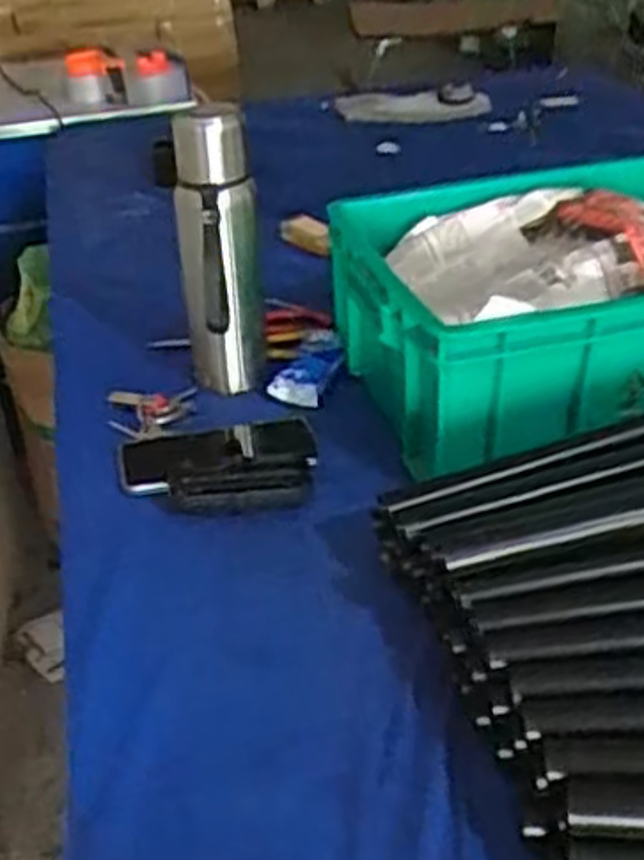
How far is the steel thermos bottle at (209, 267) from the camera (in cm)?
90.1
